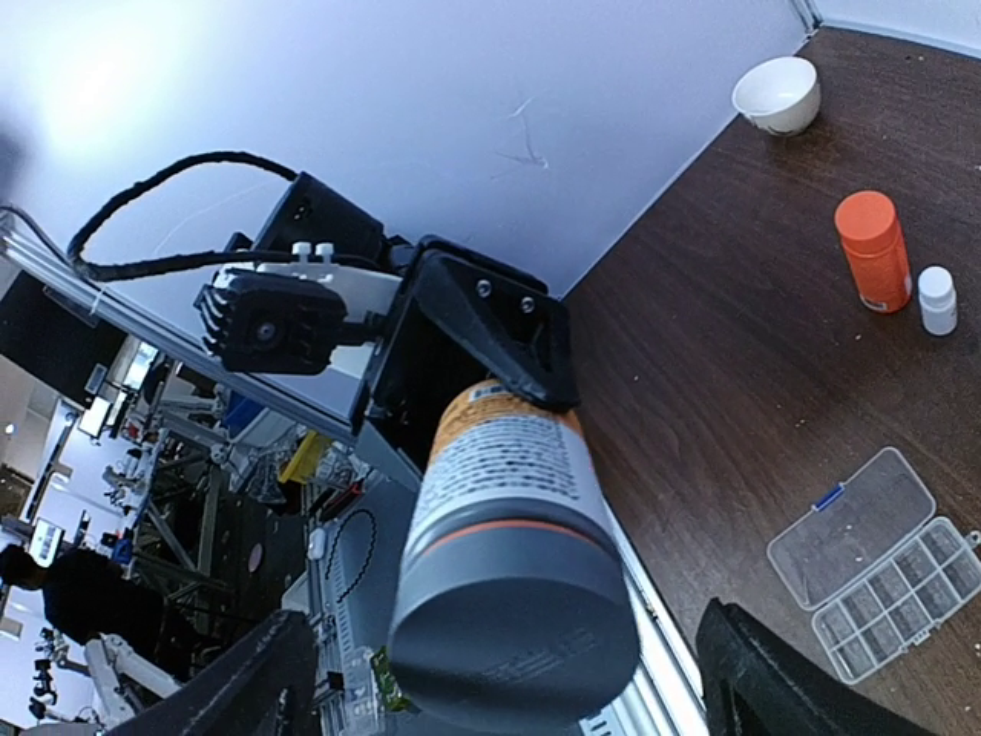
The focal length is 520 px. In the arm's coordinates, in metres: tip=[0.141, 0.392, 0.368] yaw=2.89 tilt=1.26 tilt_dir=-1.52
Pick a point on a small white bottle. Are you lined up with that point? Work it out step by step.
Small white bottle: at (938, 298)
Going straight down, the gripper lands at: (506, 642)
Error right in the image ≈ 0.190 m
Error up in the image ≈ 0.214 m
Image right, in the arm's axes = (cos(yaw), sin(yaw)) = (cos(2.89), sin(2.89)) = (-0.969, 0.249)
Image up, in the arm's axes = (-sin(yaw), cos(yaw)) = (-0.249, -0.969)
Move = error right · image right + error up · image up = 0.190 · (-0.969, 0.249) + 0.214 · (-0.249, -0.969) = (-0.237, -0.160) m
New position = tip + move = (0.141, 0.392) + (-0.237, -0.160) = (-0.096, 0.232) m
Distance to move = √((-0.237)² + (-0.160)²) = 0.286 m
Lined up (within 0.02 m)? 0.286 ≥ 0.02, so no
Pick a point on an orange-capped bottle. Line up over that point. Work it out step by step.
Orange-capped bottle: at (866, 221)
Going straight down, the gripper lands at: (506, 642)
Error right in the image ≈ 0.164 m
Error up in the image ≈ 0.270 m
Image right, in the arm's axes = (cos(yaw), sin(yaw)) = (cos(2.89), sin(2.89)) = (-0.969, 0.249)
Image up, in the arm's axes = (-sin(yaw), cos(yaw)) = (-0.249, -0.969)
Move = error right · image right + error up · image up = 0.164 · (-0.969, 0.249) + 0.270 · (-0.249, -0.969) = (-0.226, -0.221) m
New position = tip + move = (0.141, 0.392) + (-0.226, -0.221) = (-0.085, 0.171) m
Distance to move = √((-0.226)² + (-0.221)²) = 0.316 m
Lined up already (within 0.02 m)? 0.316 ≥ 0.02, so no
